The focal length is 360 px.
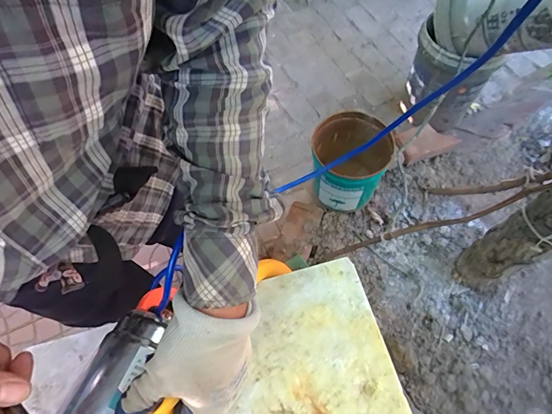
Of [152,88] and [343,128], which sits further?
[343,128]

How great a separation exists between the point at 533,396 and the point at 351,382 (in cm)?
95.6

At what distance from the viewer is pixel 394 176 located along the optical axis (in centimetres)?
131.4

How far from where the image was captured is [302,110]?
5.326ft

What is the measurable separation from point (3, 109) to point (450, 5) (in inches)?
53.47

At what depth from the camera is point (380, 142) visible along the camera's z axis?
1089mm

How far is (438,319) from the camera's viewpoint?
1.11 metres

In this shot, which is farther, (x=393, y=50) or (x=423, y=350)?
(x=393, y=50)

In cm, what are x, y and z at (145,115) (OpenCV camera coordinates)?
(-15.2, -10.7, 42.3)

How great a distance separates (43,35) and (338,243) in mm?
1029

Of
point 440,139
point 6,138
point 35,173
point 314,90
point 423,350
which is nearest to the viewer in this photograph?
point 6,138

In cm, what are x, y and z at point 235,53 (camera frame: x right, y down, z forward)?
(-2.9, -11.3, 26.5)

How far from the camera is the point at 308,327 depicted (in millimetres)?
459

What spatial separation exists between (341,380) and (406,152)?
3.571 ft

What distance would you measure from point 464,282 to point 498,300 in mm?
122

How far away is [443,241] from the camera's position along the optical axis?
122.5cm

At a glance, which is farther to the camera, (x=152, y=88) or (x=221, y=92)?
(x=152, y=88)

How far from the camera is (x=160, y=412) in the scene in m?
0.29

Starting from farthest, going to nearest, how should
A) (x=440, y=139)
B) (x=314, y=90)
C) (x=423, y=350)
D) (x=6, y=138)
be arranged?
1. (x=314, y=90)
2. (x=440, y=139)
3. (x=423, y=350)
4. (x=6, y=138)

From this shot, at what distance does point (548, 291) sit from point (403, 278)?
514mm

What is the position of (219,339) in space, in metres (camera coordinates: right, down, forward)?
(-0.043, 0.102, 0.277)

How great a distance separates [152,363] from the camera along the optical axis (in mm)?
293

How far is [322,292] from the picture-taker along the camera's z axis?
48.0cm
